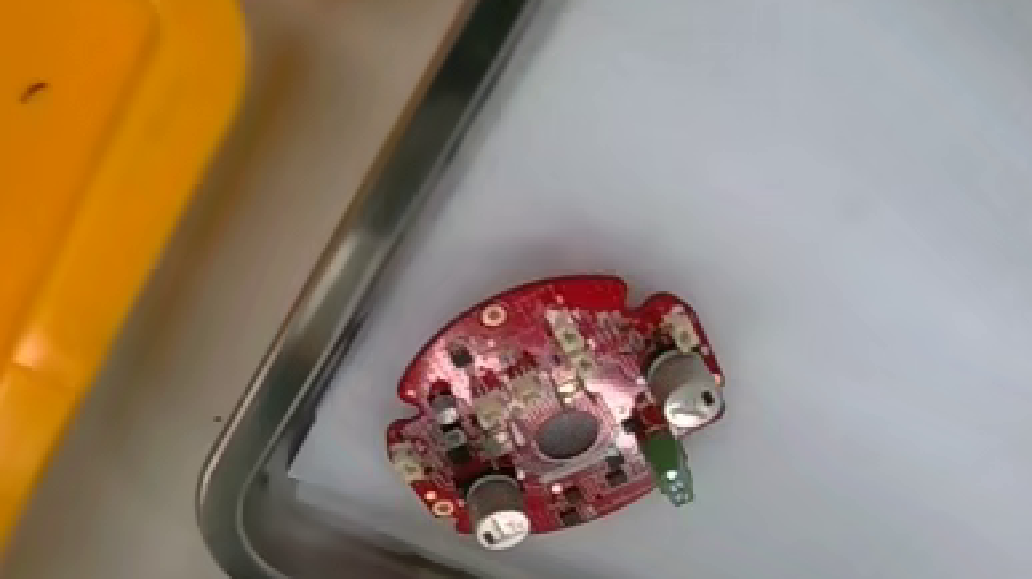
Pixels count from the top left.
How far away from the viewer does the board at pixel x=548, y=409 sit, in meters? 0.287
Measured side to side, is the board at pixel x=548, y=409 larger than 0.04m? Yes
